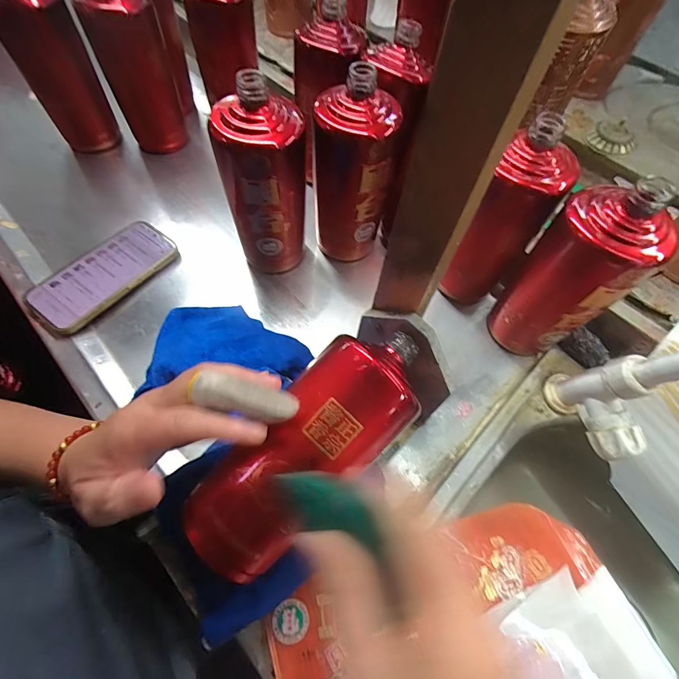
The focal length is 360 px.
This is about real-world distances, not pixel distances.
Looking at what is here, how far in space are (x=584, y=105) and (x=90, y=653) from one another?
2.614 ft

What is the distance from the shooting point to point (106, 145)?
0.49 meters

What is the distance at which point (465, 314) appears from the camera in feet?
1.49

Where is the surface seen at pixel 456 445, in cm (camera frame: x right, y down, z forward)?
(11.7, 10.6, 35.9)

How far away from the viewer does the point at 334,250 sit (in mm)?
458

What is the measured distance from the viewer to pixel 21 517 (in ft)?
0.77

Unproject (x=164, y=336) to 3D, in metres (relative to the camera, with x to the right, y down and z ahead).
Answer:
(-0.181, -0.003, 0.371)

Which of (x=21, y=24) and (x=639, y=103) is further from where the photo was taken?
(x=639, y=103)

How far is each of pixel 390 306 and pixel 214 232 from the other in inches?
11.93

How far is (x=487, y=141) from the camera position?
0.16m

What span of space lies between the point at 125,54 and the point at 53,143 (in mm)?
207

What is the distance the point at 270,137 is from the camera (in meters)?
0.30

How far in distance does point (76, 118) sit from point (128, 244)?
0.20 m

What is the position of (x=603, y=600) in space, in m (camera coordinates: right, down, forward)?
(0.214, 0.212, 0.291)

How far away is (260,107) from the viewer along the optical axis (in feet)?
0.96

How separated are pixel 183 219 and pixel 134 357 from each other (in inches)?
8.07

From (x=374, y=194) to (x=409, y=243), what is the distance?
16.4 centimetres

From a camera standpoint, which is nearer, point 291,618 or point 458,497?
point 291,618

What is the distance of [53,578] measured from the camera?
22.2 cm

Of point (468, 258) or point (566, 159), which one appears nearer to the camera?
point (566, 159)

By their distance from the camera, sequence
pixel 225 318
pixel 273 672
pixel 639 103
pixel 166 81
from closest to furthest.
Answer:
pixel 273 672 → pixel 225 318 → pixel 166 81 → pixel 639 103

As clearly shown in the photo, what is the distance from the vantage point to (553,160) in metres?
0.29

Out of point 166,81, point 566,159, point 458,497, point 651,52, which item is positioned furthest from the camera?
point 651,52
